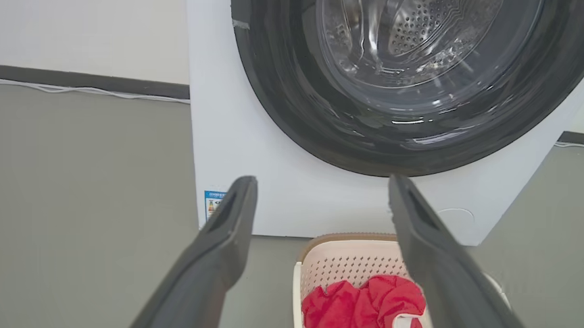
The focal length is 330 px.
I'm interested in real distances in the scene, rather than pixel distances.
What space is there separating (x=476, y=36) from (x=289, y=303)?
521 mm

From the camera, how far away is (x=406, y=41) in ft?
1.43

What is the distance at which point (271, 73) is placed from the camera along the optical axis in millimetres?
411

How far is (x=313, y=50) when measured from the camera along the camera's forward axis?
0.42 metres

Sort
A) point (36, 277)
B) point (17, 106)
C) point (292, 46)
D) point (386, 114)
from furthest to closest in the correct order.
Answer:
point (17, 106)
point (36, 277)
point (386, 114)
point (292, 46)

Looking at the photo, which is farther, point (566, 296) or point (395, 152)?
point (566, 296)

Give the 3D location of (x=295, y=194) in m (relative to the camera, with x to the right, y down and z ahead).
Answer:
(0.007, 0.053, 0.586)

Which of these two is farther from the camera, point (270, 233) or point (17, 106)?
point (17, 106)

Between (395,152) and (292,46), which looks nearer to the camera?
(292,46)

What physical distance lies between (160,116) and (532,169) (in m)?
0.92

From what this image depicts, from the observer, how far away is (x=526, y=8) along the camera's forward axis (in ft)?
1.24

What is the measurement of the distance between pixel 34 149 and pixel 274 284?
0.66m

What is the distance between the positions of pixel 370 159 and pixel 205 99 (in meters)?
0.26

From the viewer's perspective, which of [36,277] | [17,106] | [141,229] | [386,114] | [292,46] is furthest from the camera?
[17,106]

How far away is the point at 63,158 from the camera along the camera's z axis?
80.7cm

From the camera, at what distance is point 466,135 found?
47.2 cm

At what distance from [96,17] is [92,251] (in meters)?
0.67

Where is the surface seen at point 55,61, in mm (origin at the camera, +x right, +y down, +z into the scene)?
(-738, -321, 1060)

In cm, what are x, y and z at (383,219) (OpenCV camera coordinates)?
(17.6, 10.6, 62.7)

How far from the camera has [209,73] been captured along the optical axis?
0.44 metres

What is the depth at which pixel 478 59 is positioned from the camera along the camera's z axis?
0.44 m

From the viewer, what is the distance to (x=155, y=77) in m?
1.07

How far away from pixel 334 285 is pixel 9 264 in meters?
0.55
